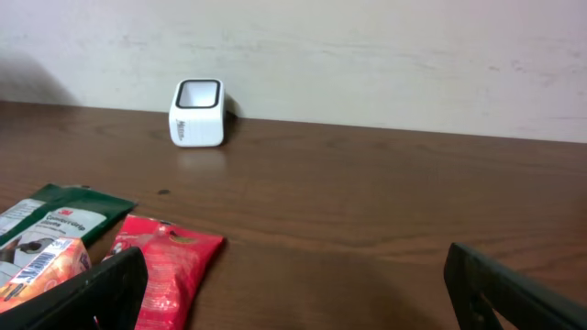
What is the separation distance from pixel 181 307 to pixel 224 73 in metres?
0.463

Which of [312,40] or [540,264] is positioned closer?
[540,264]

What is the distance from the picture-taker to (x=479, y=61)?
0.516 meters

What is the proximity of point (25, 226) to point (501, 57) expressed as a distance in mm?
719

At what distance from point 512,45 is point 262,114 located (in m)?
0.460

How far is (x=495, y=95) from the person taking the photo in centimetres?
53.9

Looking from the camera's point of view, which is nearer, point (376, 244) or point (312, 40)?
point (376, 244)

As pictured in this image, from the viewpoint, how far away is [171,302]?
23.2 cm

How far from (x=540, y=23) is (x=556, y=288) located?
0.424 m

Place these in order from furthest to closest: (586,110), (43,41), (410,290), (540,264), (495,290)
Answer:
(43,41), (586,110), (540,264), (410,290), (495,290)

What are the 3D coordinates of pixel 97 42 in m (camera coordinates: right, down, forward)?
(-0.388, -0.244, 0.592)

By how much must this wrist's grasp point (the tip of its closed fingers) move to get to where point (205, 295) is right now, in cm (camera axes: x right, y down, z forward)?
(-7.7, 8.5, 17.4)

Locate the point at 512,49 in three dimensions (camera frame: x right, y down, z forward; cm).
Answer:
(37.5, -19.4, 49.9)

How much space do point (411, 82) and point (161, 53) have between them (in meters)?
0.485

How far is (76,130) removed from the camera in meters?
0.561

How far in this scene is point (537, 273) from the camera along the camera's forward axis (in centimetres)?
29.6

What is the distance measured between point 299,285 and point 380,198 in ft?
0.581

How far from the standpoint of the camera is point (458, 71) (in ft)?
1.732

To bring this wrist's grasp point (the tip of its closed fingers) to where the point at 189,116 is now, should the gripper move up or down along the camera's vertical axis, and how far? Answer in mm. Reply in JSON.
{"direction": "up", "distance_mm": 111}

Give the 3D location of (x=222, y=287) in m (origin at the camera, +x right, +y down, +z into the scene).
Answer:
(-0.064, 0.116, 0.277)

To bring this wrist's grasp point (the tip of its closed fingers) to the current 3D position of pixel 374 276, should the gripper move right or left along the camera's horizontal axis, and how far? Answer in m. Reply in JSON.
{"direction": "right", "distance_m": 0.082}

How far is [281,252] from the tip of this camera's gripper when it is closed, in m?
0.228

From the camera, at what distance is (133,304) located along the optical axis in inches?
3.41

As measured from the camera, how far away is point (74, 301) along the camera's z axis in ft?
0.210

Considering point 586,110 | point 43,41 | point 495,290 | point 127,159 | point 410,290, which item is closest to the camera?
point 495,290

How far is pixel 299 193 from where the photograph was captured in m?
0.404

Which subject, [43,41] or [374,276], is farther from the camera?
[43,41]
